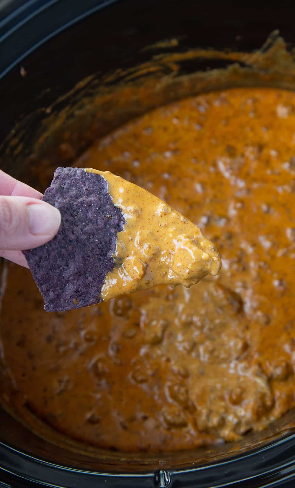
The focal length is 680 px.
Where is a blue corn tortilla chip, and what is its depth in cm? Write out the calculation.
Pixel: (76, 241)
Opposite edges: (64, 309), (89, 173)
Span in the image = √((89 - 64)² + (309 - 173)²) = 138 px
True span ≈ 5.0 cm
Depth = focal length · true span / span in the image = 680 · 5.0 / 138 = 24.6 cm
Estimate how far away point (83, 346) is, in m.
0.312
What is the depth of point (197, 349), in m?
0.305
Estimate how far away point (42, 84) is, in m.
0.306
